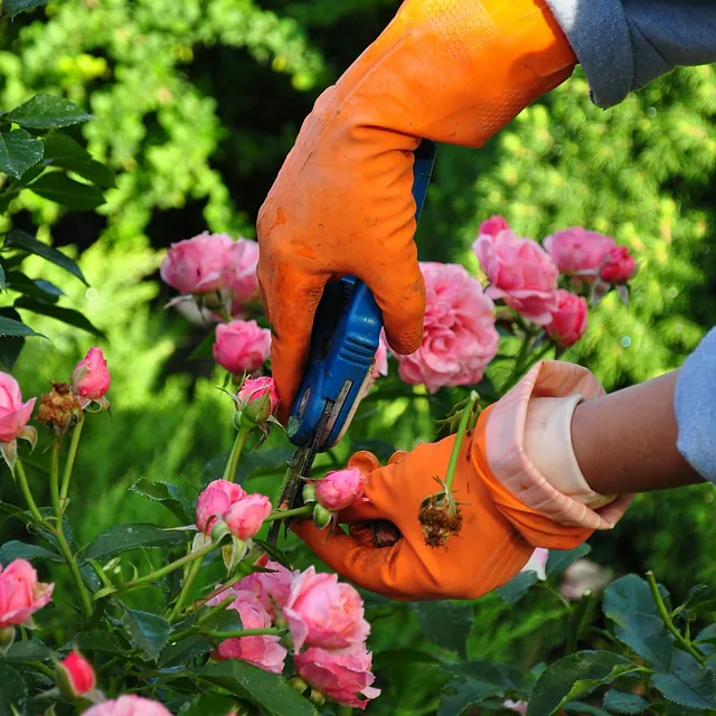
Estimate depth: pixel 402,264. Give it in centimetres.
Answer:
93.9 centimetres
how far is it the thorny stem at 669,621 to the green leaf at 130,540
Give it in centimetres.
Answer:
32.5 centimetres
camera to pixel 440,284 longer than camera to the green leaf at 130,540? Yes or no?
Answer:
yes
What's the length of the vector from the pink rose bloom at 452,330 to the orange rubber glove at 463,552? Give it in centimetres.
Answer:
20.2 centimetres
